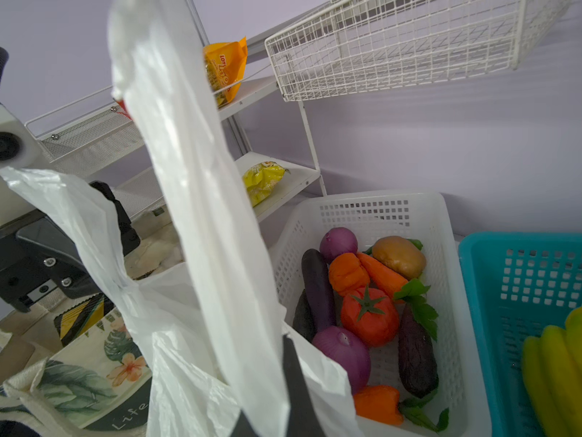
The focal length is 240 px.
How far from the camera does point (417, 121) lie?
1.410ft

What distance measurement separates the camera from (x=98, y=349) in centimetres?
23.3

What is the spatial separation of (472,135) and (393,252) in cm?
20.3

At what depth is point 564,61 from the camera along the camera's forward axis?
287 mm

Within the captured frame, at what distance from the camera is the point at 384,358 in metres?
0.349

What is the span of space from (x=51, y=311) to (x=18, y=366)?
0.088m

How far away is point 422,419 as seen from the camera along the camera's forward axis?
0.889 feet

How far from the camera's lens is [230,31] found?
0.593 metres

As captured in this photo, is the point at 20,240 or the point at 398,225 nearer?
the point at 20,240

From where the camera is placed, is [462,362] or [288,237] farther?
[288,237]

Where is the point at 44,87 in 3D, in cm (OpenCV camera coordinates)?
(-56.3, -27.8, 50.9)

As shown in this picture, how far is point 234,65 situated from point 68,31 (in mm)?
496

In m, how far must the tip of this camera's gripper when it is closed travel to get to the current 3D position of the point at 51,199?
0.153

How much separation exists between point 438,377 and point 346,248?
21.2 cm

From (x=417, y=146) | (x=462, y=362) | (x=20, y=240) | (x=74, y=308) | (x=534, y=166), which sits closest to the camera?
(x=20, y=240)

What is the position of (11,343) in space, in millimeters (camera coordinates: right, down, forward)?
(-299, 125, 243)

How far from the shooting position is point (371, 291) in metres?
0.371

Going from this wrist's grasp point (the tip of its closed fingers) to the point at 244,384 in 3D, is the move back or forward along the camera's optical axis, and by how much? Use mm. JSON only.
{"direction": "back", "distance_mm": 28}

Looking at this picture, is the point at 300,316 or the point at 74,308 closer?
the point at 74,308

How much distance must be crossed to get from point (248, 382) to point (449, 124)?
0.459m

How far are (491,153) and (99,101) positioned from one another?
0.824 m

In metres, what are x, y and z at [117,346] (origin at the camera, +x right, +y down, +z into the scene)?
(-0.182, 0.125, 0.246)

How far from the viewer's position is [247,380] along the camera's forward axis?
6.8 centimetres

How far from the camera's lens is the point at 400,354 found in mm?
324

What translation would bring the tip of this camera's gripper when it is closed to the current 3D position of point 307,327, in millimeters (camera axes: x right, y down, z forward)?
(32, 108, 288)

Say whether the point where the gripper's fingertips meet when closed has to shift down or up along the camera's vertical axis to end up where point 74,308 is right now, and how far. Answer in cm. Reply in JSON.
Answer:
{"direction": "down", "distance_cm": 3.3}

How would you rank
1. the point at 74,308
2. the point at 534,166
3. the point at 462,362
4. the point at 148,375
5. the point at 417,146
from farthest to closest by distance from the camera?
1. the point at 417,146
2. the point at 534,166
3. the point at 148,375
4. the point at 462,362
5. the point at 74,308
